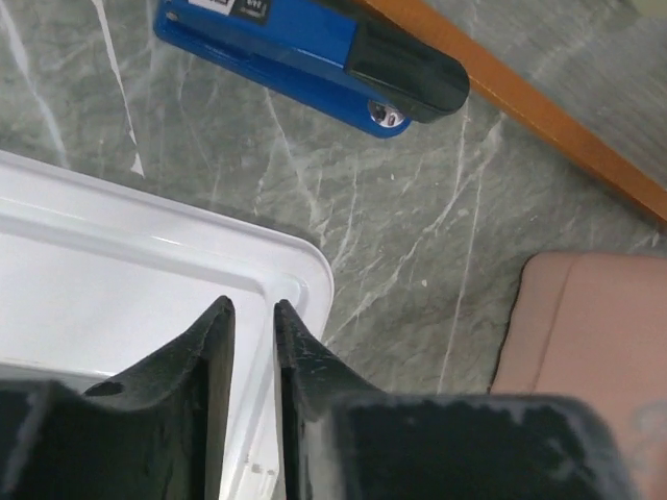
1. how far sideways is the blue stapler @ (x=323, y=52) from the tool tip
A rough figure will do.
right by 0.03 m
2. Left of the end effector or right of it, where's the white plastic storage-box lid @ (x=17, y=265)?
left
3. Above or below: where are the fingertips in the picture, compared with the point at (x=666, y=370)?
above
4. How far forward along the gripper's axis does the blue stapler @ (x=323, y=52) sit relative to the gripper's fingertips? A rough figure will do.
~0.12 m
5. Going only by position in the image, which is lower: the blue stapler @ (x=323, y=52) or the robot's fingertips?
the robot's fingertips
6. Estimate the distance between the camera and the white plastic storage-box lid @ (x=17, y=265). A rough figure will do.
~0.21 m
